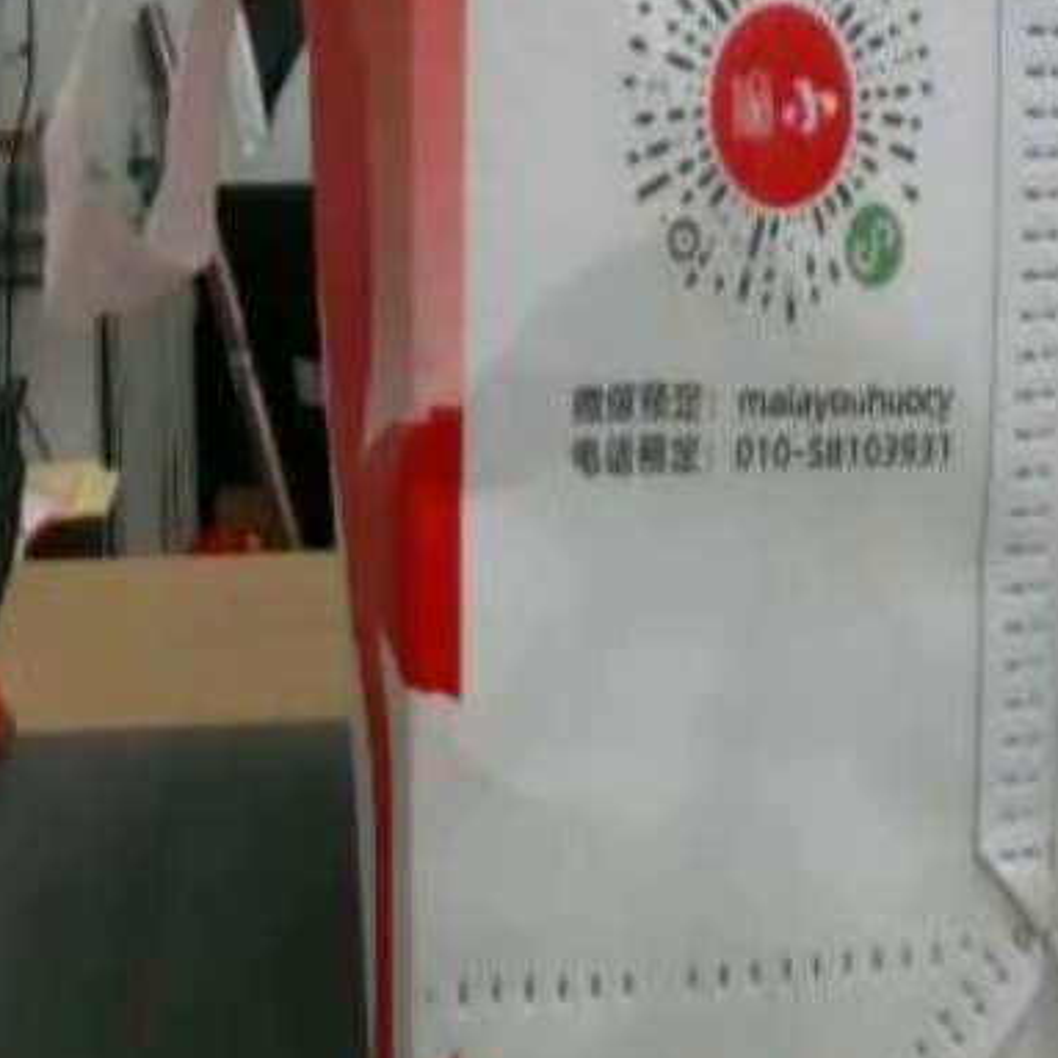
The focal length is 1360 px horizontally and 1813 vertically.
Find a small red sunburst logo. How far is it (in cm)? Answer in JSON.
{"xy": [777, 89], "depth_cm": 17.6}
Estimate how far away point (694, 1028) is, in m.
0.186
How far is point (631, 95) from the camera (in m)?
0.174
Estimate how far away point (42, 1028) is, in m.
0.385
